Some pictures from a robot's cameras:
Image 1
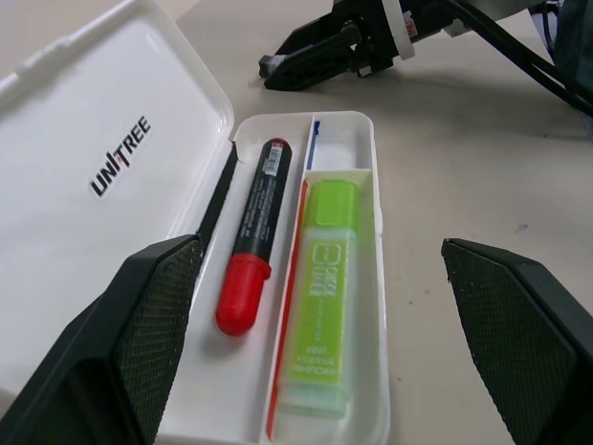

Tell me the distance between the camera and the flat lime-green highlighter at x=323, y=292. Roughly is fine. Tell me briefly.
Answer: Close to 15 cm.
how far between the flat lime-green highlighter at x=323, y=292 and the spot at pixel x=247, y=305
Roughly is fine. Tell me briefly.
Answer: Looks like 3 cm.
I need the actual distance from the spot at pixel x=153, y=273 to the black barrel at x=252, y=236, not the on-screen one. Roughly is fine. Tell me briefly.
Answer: Roughly 10 cm in a straight line.
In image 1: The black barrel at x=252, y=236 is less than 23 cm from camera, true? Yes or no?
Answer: yes
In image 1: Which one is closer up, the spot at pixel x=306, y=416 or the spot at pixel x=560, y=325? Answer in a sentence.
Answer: Pretty sure it's the spot at pixel x=560, y=325.
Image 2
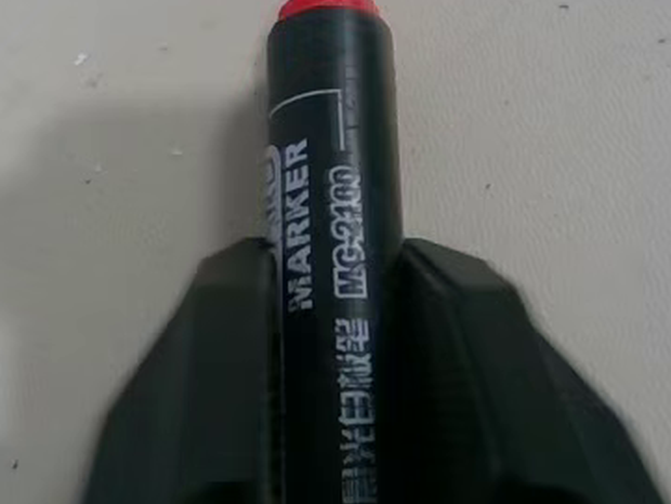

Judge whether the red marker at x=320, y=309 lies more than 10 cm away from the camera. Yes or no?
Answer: no
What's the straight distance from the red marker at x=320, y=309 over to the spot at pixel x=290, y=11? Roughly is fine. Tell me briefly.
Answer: Somewhere around 4 cm.
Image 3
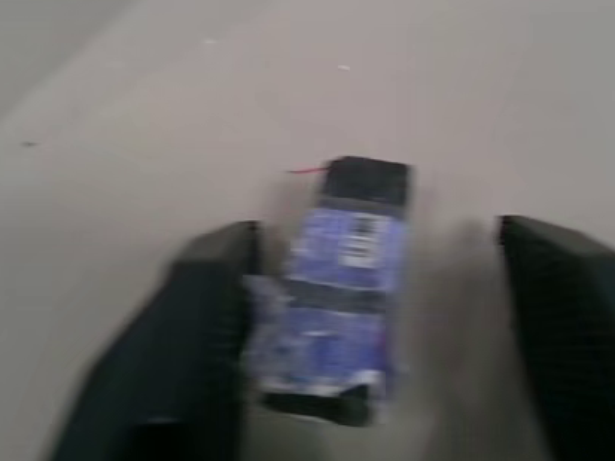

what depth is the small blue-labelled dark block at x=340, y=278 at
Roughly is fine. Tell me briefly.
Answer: Depth: 9 cm.
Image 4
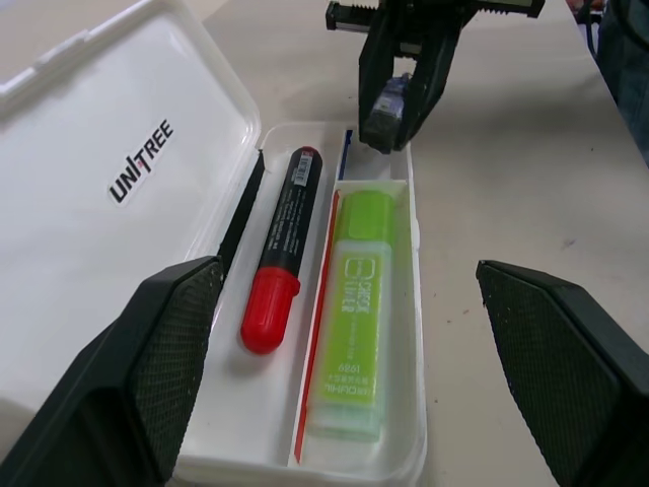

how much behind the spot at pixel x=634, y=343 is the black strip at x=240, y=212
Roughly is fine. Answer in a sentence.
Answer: That's about 14 cm.
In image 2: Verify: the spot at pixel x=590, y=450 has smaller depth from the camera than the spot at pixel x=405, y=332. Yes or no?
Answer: yes
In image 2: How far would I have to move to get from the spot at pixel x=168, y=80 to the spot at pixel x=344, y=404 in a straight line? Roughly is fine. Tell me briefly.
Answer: About 7 cm.
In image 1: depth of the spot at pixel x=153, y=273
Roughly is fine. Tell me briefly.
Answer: About 7 cm.
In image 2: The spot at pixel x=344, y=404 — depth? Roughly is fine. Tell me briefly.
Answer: 8 cm.
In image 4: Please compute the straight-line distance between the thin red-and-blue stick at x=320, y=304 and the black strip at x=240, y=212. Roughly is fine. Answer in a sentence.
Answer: It comes to 8 cm.
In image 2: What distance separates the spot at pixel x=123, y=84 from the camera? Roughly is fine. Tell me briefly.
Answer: Maybe 12 cm.
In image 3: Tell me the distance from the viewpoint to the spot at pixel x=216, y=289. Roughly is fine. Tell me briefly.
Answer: Looks like 7 cm.
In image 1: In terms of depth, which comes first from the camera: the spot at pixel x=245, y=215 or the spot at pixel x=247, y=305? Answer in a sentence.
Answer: That would be the spot at pixel x=247, y=305.
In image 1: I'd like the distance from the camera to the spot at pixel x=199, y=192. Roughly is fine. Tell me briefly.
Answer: Looks like 20 cm.
